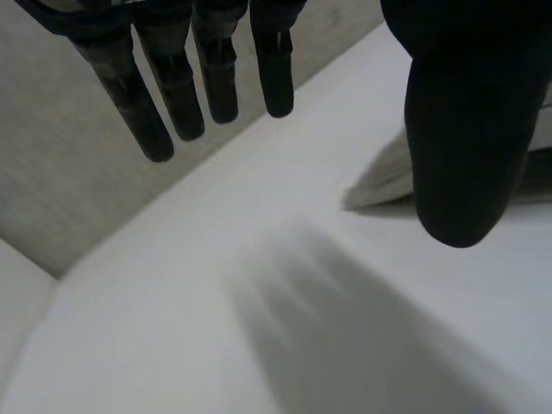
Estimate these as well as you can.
the spot at pixel (x=412, y=235) vs the spot at pixel (x=162, y=363), which is further away Answer: spot at pixel (x=162, y=363)
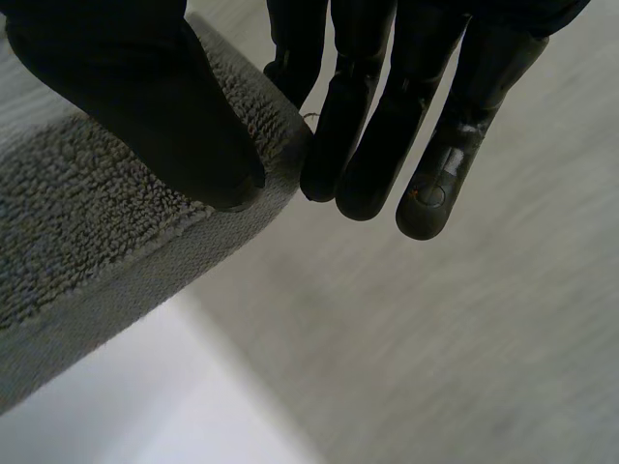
the spot at pixel (x=136, y=439) vs the spot at pixel (x=180, y=333), which is further away Answer: spot at pixel (x=180, y=333)
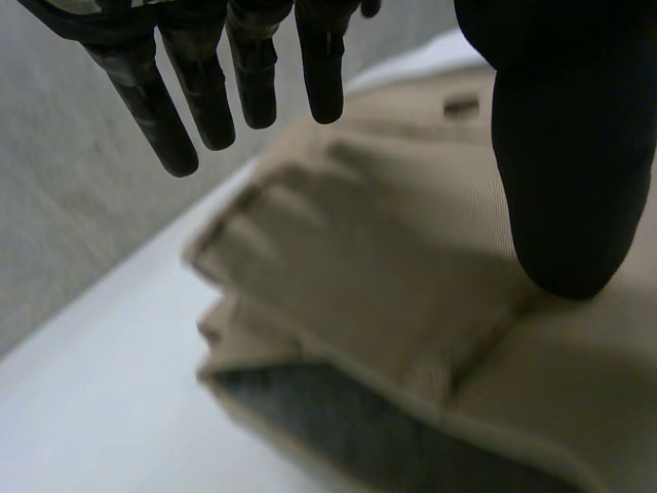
the spot at pixel (x=56, y=379) vs the spot at pixel (x=123, y=368), which is further away Answer: spot at pixel (x=56, y=379)
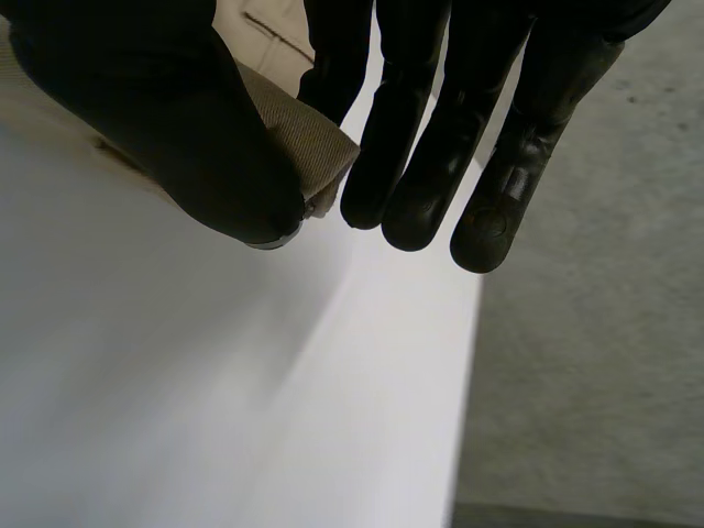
the spot at pixel (x=576, y=303) vs the spot at pixel (x=468, y=472), which is further away Answer: spot at pixel (x=468, y=472)
